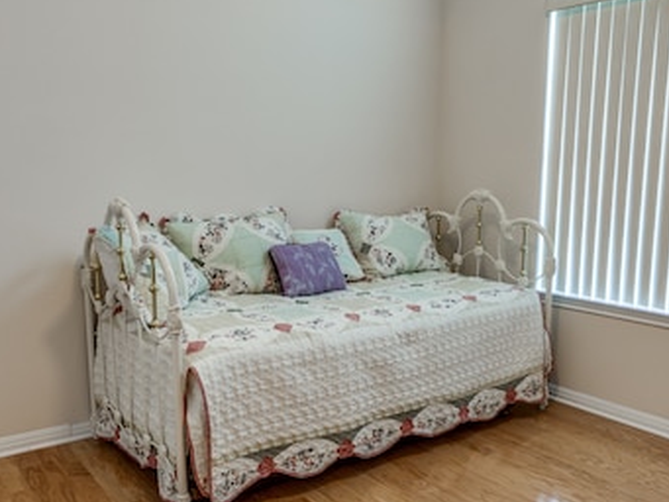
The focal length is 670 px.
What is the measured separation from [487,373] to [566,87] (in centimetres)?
146

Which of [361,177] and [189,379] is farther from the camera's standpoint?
[361,177]

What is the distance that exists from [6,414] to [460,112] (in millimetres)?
2764

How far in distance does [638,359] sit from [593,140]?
1047 mm

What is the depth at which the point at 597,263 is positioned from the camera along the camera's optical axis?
3273 millimetres

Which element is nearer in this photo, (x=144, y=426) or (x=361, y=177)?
(x=144, y=426)

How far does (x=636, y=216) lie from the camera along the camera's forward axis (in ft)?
10.2

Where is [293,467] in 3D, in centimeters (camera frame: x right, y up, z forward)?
(-15, -77, 235)

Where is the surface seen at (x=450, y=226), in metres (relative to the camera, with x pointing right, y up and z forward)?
(0.66, 0.14, 3.84)

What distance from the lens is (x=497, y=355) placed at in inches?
118

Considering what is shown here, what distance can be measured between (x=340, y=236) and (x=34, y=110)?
1490mm

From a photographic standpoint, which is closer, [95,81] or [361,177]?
[95,81]

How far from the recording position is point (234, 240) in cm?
299

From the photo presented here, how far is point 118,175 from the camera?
2.88 metres

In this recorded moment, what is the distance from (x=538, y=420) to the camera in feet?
10.3

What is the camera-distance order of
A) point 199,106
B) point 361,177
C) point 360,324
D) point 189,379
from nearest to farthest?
1. point 189,379
2. point 360,324
3. point 199,106
4. point 361,177

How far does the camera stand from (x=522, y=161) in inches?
139

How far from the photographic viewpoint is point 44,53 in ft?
8.75

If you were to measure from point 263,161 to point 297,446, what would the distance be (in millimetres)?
1496

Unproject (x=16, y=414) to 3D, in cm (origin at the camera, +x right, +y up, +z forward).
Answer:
(-131, -68, 273)

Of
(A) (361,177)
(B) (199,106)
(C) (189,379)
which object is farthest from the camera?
(A) (361,177)

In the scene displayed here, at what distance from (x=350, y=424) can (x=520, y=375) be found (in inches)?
39.8

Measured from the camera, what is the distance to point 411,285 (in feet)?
10.7
